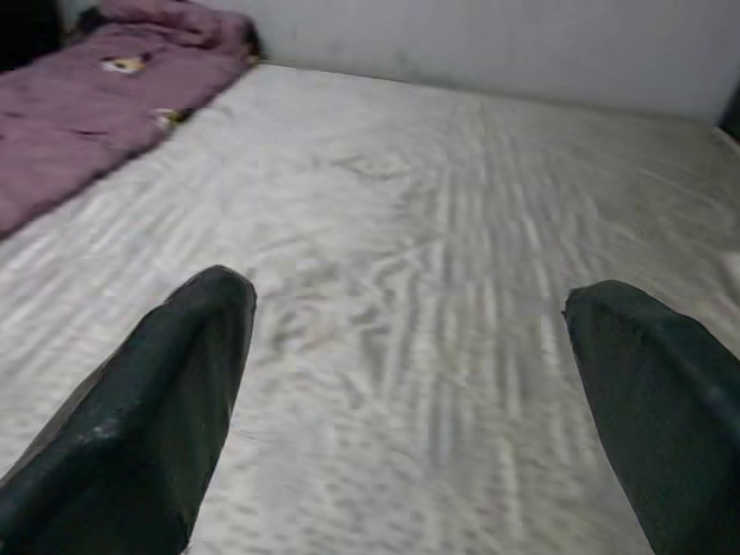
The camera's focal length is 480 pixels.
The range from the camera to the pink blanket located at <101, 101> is 0.952 meters.
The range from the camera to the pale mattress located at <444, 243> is 0.715 meters.
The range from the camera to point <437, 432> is 0.467 meters.
